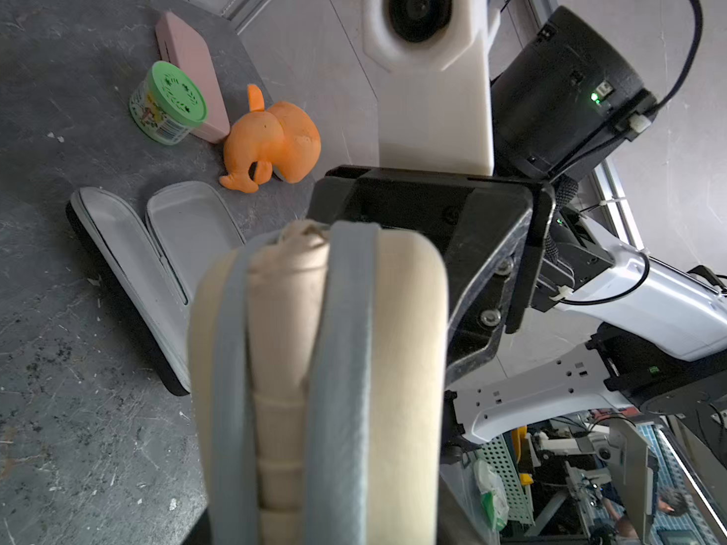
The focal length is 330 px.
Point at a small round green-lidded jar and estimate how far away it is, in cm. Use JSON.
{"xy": [167, 102], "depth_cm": 35.1}
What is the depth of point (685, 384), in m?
0.314
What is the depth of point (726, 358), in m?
0.293
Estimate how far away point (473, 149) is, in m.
0.127
